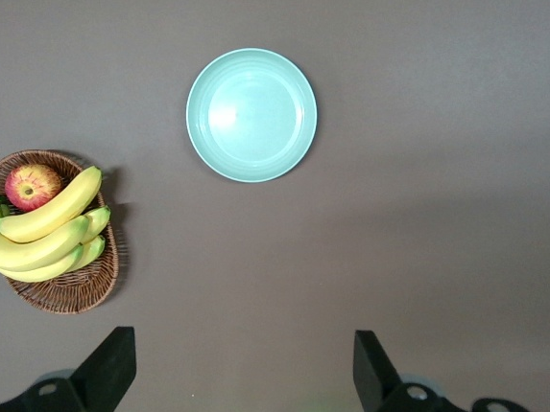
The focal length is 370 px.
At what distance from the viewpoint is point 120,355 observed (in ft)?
0.439

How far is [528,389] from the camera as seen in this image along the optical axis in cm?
67.6

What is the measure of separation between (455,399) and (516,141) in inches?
18.54

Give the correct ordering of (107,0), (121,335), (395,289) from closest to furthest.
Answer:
(121,335)
(107,0)
(395,289)

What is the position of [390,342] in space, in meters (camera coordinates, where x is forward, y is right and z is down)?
(0.660, 0.205, 0.244)

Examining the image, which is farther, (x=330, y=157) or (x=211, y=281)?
(x=211, y=281)

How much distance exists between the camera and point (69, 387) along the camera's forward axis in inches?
4.13

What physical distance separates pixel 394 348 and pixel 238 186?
40.1 cm

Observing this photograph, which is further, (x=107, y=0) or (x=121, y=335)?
(x=107, y=0)

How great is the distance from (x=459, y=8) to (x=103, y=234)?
25.91 inches

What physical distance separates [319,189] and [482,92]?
11.49 inches

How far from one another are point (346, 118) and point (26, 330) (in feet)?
2.224

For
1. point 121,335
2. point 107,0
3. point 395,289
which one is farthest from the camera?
point 395,289

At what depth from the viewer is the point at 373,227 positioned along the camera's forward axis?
620 millimetres

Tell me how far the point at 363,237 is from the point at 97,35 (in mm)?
527

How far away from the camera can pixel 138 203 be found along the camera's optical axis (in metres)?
0.615

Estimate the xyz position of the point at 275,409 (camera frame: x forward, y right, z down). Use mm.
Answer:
(689, 0, 383)

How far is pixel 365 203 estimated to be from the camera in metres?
0.613

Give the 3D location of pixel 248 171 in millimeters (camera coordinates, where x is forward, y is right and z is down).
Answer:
(589, -42, -55)

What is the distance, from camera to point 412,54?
569 millimetres

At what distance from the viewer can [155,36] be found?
56.5cm

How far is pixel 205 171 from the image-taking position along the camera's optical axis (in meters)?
0.604

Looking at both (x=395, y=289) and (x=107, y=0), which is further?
(x=395, y=289)
